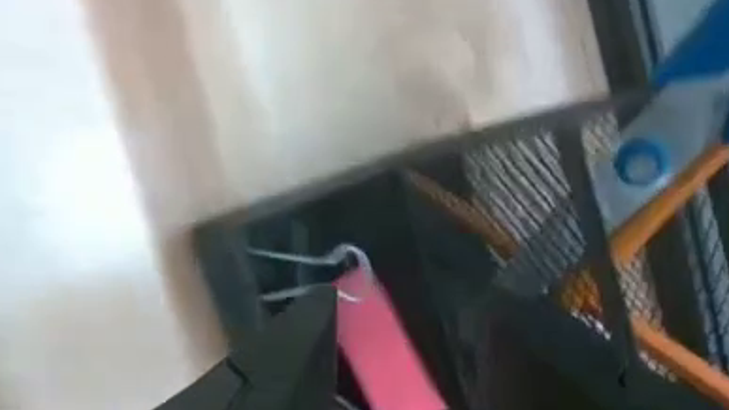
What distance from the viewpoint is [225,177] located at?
18.5cm

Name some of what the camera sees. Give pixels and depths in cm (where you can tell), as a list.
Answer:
- pink clip (381, 354): 17.8 cm
- orange pen (630, 245)

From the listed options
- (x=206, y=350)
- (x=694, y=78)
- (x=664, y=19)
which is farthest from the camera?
(x=664, y=19)

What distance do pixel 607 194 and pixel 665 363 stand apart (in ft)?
0.165

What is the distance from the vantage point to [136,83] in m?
0.172

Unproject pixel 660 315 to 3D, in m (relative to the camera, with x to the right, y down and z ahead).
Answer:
(0.145, 0.054, 0.304)

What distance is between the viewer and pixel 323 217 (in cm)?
17.3

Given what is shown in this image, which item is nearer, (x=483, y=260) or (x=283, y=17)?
(x=483, y=260)

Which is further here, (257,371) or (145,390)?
(145,390)

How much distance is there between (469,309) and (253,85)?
0.314ft

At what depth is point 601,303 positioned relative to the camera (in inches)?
5.09

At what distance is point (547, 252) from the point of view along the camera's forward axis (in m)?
0.155

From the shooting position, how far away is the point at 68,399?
0.517 ft

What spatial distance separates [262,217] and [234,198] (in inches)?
0.78

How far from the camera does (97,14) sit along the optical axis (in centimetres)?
16.7

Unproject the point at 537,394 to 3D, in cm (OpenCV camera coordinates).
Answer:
(2.2, 2.4, 7.9)

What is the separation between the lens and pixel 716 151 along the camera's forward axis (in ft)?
0.465

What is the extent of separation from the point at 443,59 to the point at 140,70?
0.116m
